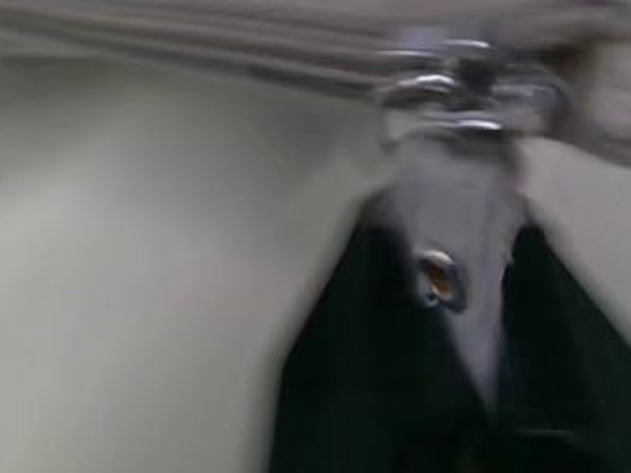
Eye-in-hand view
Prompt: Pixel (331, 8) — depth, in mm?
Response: Pixel (331, 8) sits about 84 mm away.

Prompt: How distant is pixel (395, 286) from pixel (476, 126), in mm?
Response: Somewhere around 19 mm.

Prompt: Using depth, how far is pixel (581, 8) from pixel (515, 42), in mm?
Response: It's about 8 mm.

